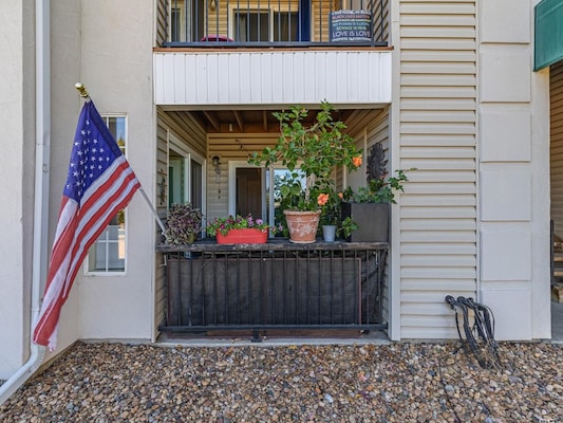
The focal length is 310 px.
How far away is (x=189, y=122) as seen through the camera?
4.15 meters

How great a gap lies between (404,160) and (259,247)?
158 cm

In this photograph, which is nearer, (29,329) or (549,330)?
(29,329)

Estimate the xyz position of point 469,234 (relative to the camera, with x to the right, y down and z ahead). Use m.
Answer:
(1.75, 0.21, 2.99)

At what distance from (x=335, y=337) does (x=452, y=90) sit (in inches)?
102

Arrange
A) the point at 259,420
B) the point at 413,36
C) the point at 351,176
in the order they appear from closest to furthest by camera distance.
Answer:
the point at 259,420, the point at 413,36, the point at 351,176

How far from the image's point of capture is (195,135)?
4.61 meters

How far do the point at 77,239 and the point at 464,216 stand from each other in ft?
10.7

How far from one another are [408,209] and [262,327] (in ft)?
5.80

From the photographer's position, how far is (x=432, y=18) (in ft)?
9.62

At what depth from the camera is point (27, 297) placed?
233 centimetres

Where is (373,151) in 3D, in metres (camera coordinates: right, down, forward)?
(0.99, -0.65, 3.42)

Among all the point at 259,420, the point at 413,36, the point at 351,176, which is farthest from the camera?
the point at 351,176

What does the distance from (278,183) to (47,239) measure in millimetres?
1997

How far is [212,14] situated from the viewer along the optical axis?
5824mm

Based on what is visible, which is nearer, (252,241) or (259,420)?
(259,420)

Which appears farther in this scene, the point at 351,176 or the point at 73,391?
the point at 351,176

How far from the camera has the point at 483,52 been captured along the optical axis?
2931 millimetres

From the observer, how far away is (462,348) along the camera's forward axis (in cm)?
291

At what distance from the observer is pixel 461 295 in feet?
9.86

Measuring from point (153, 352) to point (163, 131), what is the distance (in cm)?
213

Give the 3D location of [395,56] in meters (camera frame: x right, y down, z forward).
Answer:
(1.06, -1.44, 2.94)

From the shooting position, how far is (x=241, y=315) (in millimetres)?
3028
